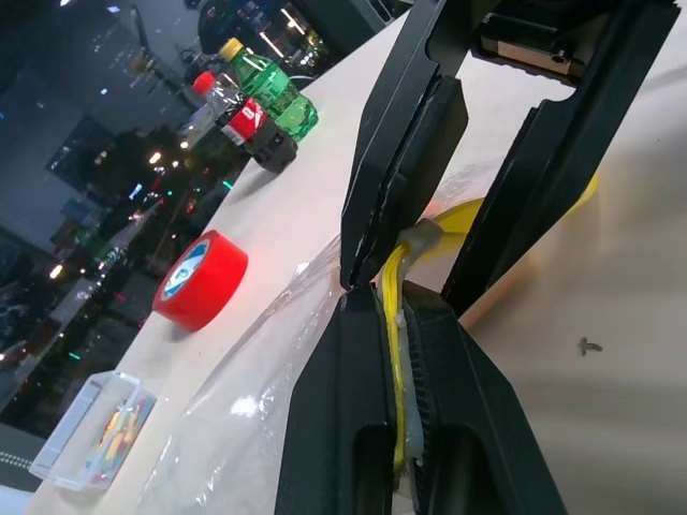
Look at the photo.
Is the spot at pixel (252, 155) set back farther from the camera than the spot at pixel (586, 220)? (yes/no)

Yes.

Is the spot at pixel (398, 424) less than 2.6 centimeters from the camera? (yes/no)

No.

Depth check: is the spot at pixel (596, 259) in front of the spot at pixel (352, 250) from the camera's point of view? (yes/no)

No.

Quick one: depth of the spot at pixel (568, 315)?

Maybe 14.4 centimeters.

What's the camera's distance to the spot at pixel (497, 379)?

Around 6.6 centimeters.

How far is the spot at pixel (568, 315) from the spot at pixel (252, 155)?

46.7 centimeters or so.

